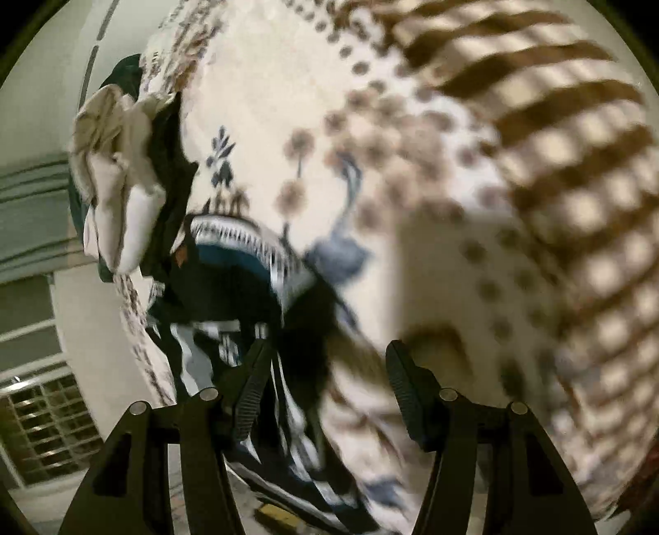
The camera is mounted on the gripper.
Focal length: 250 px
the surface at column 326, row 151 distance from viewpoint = 165 millimeters
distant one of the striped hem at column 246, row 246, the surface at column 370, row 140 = the striped hem at column 246, row 246
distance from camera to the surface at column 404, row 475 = 174 millimeters
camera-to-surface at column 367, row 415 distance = 187 millimeters
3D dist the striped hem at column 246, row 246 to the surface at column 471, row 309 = 185 millimeters
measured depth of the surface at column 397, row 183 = 141 millimeters
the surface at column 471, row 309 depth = 129 millimeters
